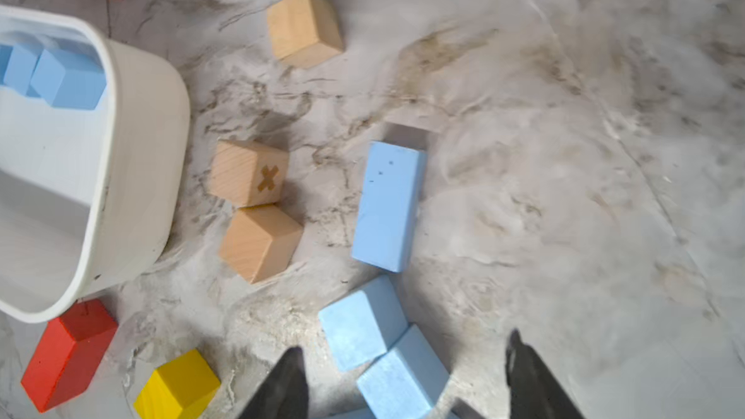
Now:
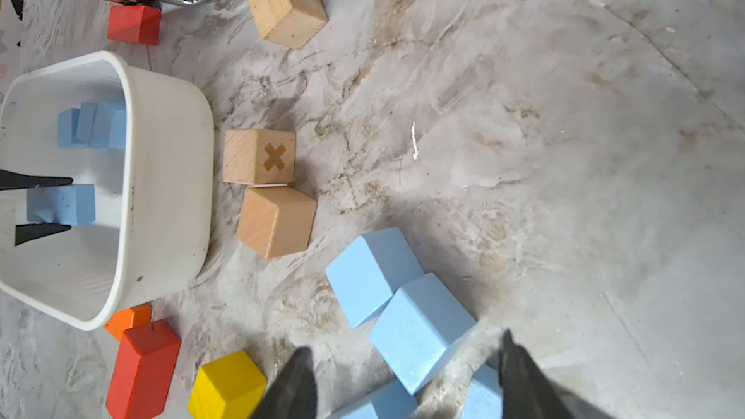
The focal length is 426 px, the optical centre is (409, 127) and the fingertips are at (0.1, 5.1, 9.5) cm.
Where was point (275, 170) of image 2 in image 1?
[266, 191]
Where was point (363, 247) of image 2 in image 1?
[363, 300]
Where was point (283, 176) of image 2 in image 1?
[271, 196]
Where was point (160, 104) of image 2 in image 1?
[142, 93]
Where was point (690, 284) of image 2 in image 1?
[635, 384]
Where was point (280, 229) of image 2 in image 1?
[268, 257]
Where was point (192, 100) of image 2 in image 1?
[173, 88]
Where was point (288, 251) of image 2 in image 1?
[270, 275]
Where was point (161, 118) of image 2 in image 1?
[143, 110]
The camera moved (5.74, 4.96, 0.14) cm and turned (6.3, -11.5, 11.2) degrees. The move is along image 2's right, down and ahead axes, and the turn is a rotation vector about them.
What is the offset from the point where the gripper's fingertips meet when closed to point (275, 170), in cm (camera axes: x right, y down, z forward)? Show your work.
Match in image 1: (266, 191)
Lens distortion: small
Corrected for the turn = (266, 191) rotated by (-6.3, 11.5, -11.2) degrees = (373, 254)
Parallax in x = 373 - 275 = 98 px
Pixels from centre = 373 - 409 = -36 px
Depth = (focal length · move right - pixels from centre · move ahead) / parallax = (426 · 5.74 - (-36) · 0.14) / 98 = (2445.24 - (-5.04)) / 98 = 2450.28 / 98 = 25.0 cm
Right of the camera = (x - centre x) · depth / focal length = (275 - 409) · 25.0 / 426 = -7.9 cm
Down from the camera = (y - centre y) · depth / focal length = (170 - 127) · 25.0 / 426 = 2.5 cm
Offset = (right, down, depth) - fingertips = (-7.9, 2.5, 25.0) - (0.1, 5.1, 9.5) = (-8.0, -2.6, 15.5) cm
Would closing now pinch that exact spot? no
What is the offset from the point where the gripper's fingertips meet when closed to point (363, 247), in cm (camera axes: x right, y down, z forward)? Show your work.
Match in image 1: (363, 300)
Lens distortion: small
Corrected for the turn = (363, 300) rotated by (-6.3, 11.5, -11.2) degrees = (490, 356)
Parallax in x = 490 - 363 = 127 px
Pixels from centre = 490 - 409 = 81 px
Depth = (focal length · move right - pixels from centre · move ahead) / parallax = (426 · 5.74 - 81 · 0.14) / 127 = (2445.24 - 11.34) / 127 = 2433.9 / 127 = 19.2 cm
Right of the camera ≈ -2.1 cm
Down from the camera ≈ 5.1 cm
Offset = (right, down, depth) - fingertips = (-2.1, 5.1, 19.2) - (0.1, 5.1, 9.5) = (-2.2, 0.0, 9.7) cm
Would closing now pinch that exact spot? no
